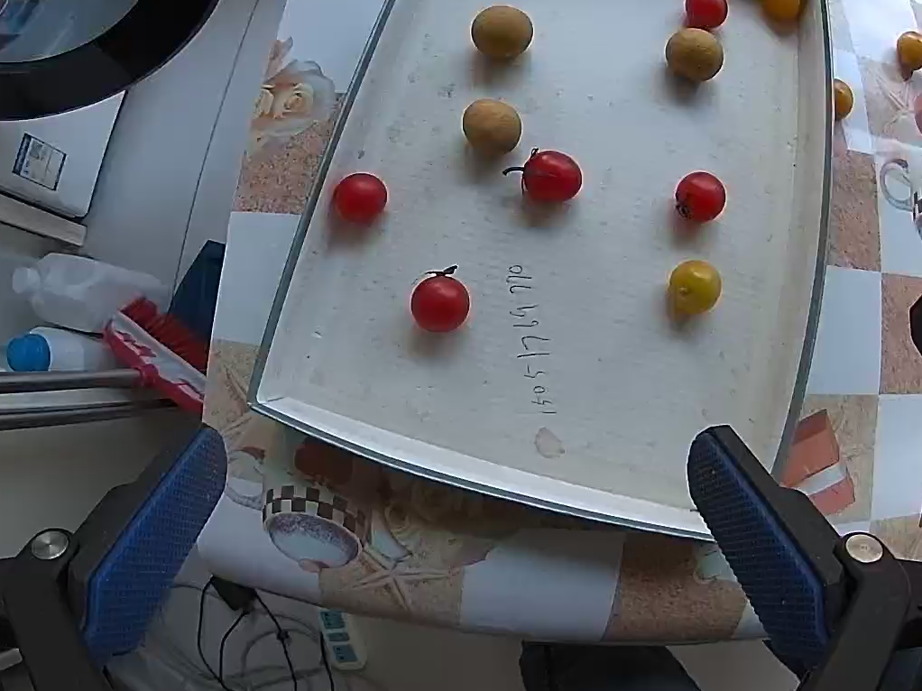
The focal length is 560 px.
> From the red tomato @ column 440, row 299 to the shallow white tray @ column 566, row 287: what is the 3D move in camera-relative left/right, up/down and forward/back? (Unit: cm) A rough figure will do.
5 cm to the right / 0 cm up / 1 cm forward
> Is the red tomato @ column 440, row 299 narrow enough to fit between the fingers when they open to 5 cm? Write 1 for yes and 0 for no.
1
